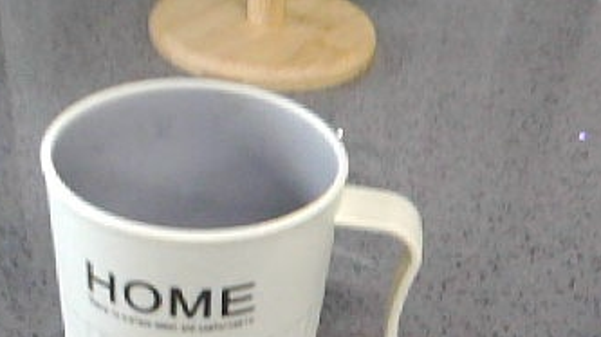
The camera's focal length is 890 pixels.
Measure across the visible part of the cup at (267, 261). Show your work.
Actual size ≈ 10.3 cm
Edge pixels: (60, 290), (421, 241)
Apparent size = √((421 − 60)² + (290 − 241)²) = 364 px
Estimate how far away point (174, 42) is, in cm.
49.1
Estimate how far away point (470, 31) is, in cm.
57.9
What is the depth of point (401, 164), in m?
0.440
